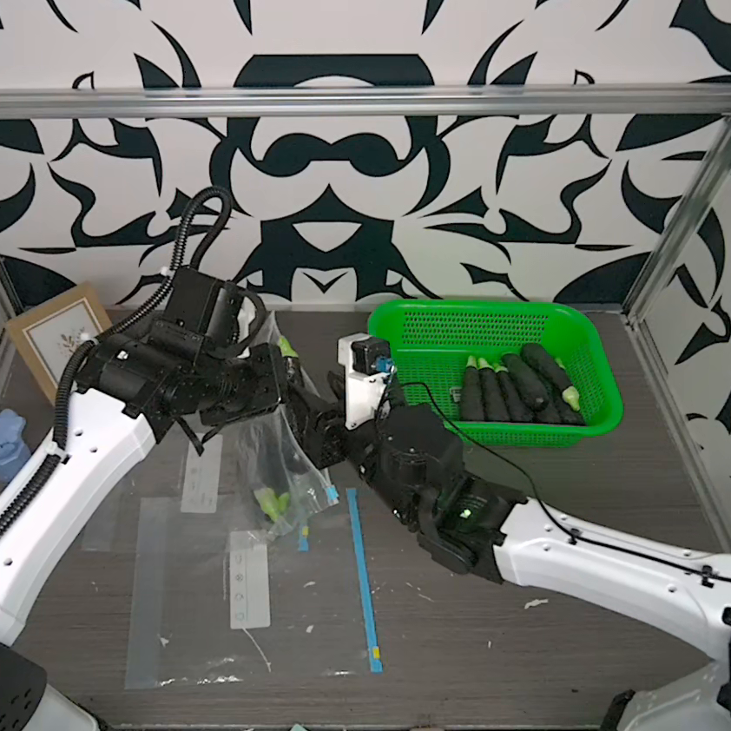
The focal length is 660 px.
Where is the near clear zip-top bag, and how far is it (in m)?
(220, 589), 0.897 m
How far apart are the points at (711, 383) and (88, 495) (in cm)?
95.0
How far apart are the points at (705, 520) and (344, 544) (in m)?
0.538
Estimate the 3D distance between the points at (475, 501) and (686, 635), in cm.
18.9
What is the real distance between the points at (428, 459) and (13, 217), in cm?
88.5
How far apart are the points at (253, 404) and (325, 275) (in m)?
0.598
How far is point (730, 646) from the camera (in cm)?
42.6
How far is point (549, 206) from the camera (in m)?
1.108
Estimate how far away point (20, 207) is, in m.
1.096
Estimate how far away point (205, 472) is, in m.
1.007
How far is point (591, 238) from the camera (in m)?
1.158
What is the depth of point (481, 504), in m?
0.598
